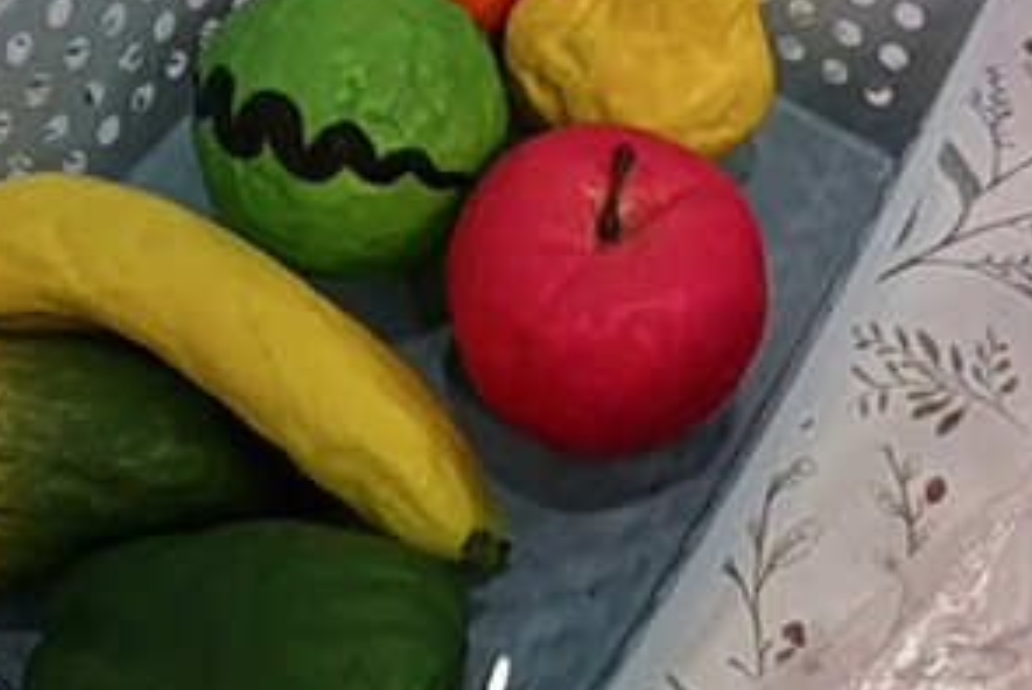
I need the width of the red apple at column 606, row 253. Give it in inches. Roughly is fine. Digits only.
3

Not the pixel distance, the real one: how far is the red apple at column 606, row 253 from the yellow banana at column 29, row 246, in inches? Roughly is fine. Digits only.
5

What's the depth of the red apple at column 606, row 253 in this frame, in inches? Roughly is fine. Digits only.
10

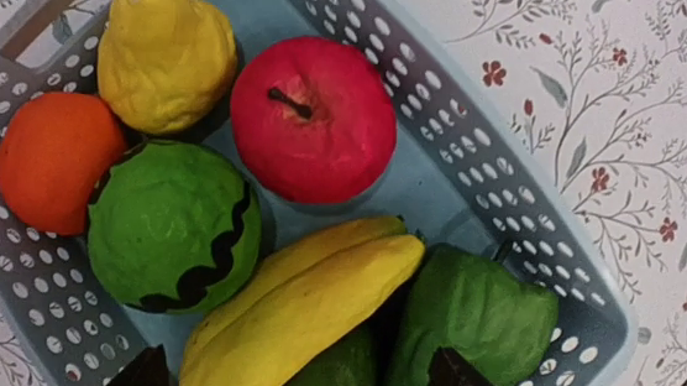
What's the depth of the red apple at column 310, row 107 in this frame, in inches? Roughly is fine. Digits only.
7

